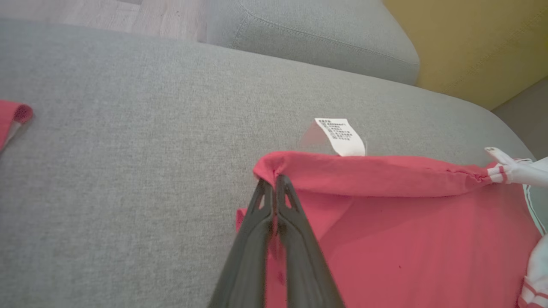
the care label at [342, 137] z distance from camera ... 135 mm.
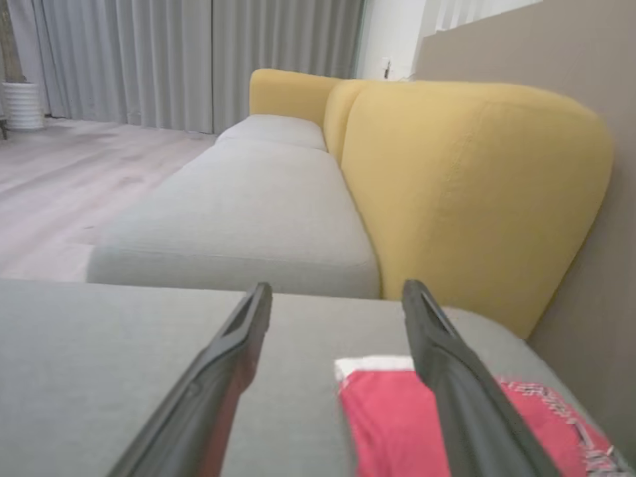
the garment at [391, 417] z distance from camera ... 213 mm.
